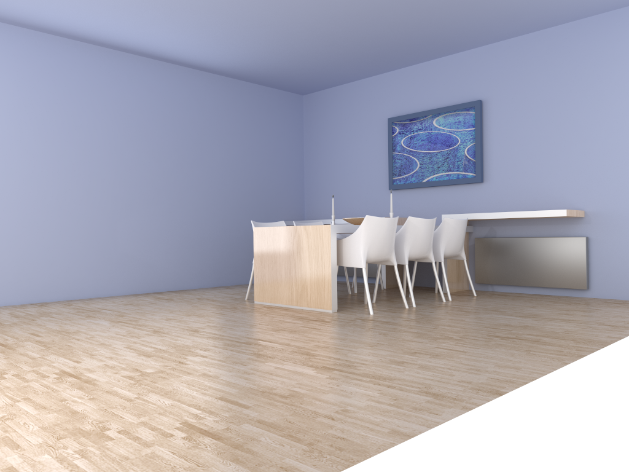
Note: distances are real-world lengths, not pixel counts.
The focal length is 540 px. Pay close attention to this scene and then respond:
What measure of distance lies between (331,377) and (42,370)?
54.9 inches

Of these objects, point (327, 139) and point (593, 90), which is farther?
point (327, 139)

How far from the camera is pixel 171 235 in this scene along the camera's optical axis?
6450 millimetres

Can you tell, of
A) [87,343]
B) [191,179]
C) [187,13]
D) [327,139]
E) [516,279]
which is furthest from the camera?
[327,139]

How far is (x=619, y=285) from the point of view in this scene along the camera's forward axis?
16.6ft

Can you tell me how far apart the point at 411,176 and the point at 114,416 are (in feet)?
17.1

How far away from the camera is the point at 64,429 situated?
1801 mm

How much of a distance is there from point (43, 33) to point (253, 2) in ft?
7.43

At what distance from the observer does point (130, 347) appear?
10.3 ft

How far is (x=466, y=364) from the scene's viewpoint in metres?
2.62

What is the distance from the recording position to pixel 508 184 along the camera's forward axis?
581cm

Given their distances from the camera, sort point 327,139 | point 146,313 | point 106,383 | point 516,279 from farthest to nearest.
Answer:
point 327,139
point 516,279
point 146,313
point 106,383

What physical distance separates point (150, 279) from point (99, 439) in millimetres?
4708

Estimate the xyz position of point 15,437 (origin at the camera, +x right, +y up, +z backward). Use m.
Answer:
(-0.95, -0.64, -1.73)

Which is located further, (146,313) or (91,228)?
(91,228)

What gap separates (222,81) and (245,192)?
4.77ft

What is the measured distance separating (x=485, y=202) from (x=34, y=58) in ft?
16.1

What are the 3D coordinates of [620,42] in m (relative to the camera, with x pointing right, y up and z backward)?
(2.83, 1.79, -5.04)

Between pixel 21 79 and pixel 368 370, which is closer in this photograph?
pixel 368 370

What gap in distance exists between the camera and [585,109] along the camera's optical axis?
5.26 meters

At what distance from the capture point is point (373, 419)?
1.86m

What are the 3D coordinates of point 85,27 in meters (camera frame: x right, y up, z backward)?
(-2.24, 2.04, -5.33)

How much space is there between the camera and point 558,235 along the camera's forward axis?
545cm
